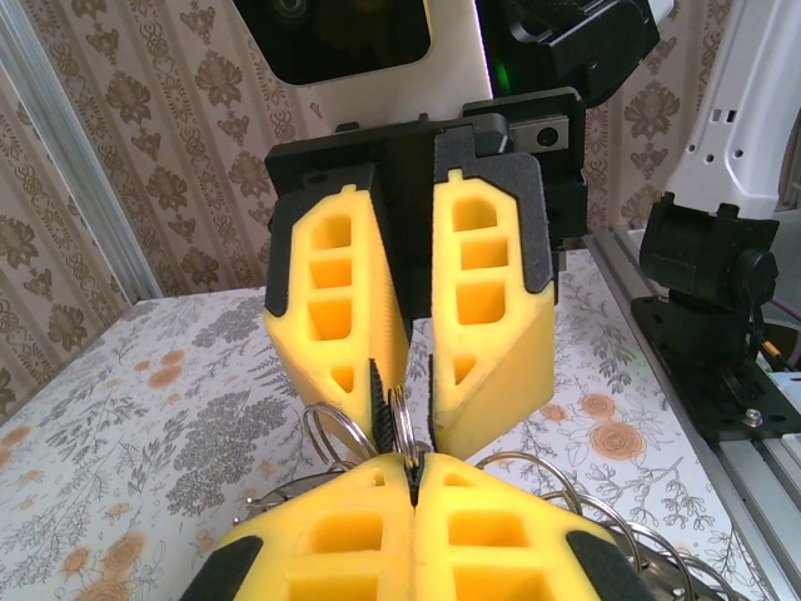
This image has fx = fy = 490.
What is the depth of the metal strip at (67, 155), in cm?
67.4
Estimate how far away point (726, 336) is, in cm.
39.9
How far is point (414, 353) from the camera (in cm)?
53.2
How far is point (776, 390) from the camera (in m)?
0.386
